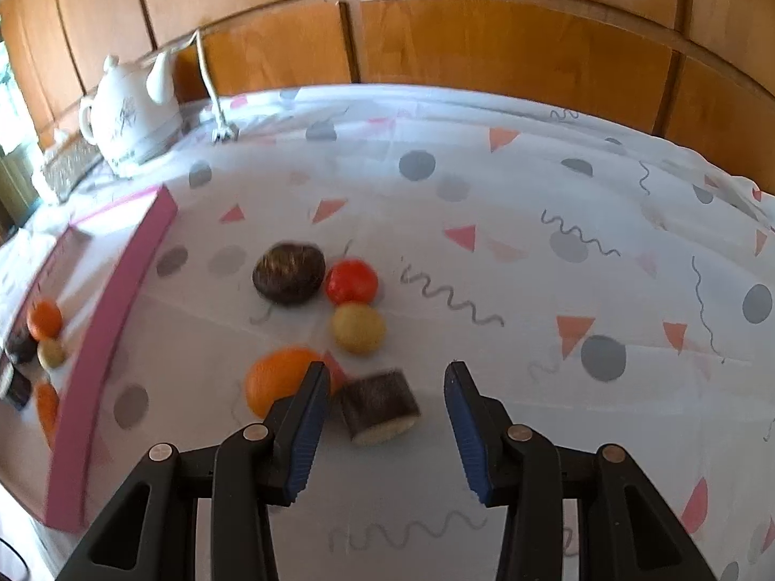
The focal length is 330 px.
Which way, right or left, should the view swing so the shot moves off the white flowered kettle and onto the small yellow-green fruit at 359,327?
Right.
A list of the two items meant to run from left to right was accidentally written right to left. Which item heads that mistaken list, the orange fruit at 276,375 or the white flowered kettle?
The orange fruit.
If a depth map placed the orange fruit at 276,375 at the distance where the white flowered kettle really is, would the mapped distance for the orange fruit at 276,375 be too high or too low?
Too high.
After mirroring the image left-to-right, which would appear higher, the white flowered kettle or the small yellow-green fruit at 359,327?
The white flowered kettle.
